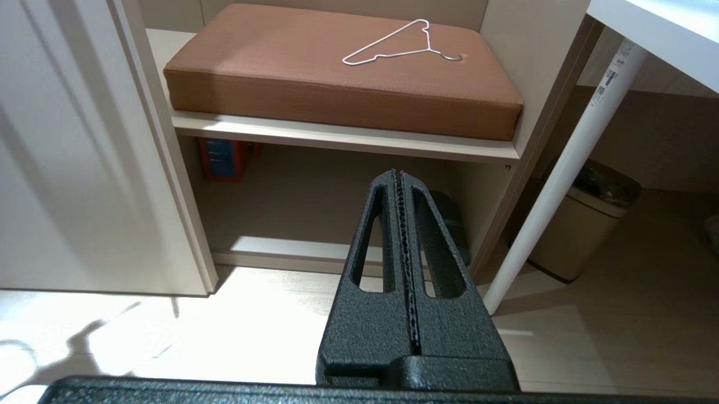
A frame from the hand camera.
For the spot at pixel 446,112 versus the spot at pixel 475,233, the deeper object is the spot at pixel 475,233.
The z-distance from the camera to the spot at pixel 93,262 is 78.5 cm.
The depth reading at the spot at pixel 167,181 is 64.4 cm.
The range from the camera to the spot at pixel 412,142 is 69.5 cm.
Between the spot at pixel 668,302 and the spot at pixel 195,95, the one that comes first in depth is the spot at pixel 195,95.
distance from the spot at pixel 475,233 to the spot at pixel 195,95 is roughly 69.0 cm
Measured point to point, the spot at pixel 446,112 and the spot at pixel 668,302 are 84.3 cm apart.
